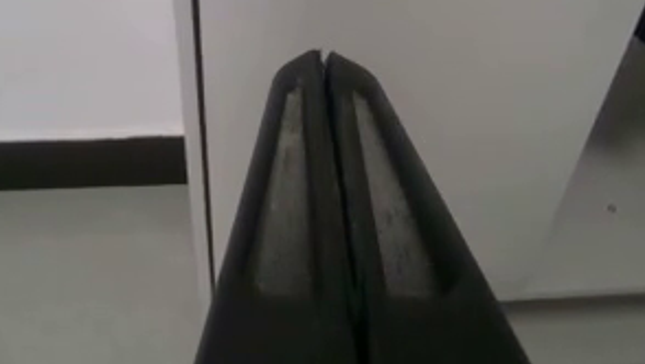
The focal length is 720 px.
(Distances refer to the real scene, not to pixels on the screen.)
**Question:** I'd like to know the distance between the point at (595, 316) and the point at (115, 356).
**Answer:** 518 mm.

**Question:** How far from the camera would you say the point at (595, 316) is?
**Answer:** 816 mm.

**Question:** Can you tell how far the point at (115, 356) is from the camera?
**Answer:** 767 mm.

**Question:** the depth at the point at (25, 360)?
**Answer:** 756 mm.

